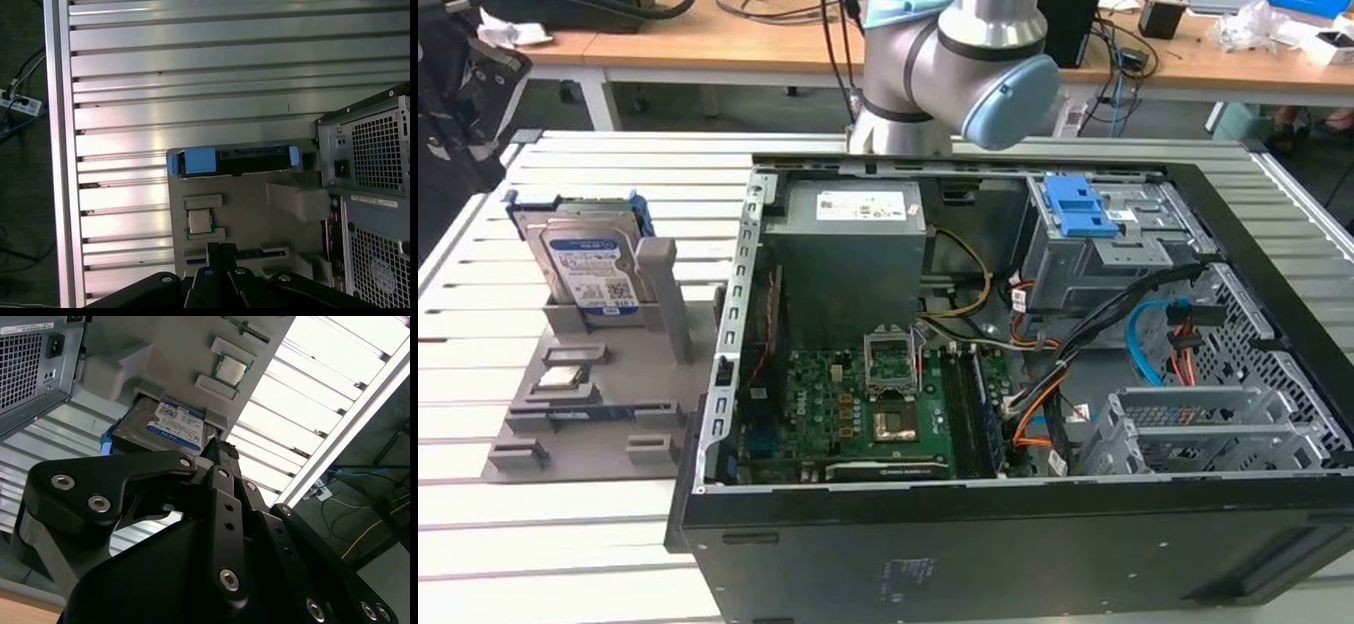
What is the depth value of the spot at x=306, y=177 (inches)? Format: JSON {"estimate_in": 14.8}
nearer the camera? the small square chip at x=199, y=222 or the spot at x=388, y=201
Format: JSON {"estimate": "spot at x=388, y=201"}
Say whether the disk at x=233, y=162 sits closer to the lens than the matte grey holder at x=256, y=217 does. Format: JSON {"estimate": true}
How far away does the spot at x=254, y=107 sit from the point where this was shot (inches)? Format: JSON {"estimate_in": 15.1}
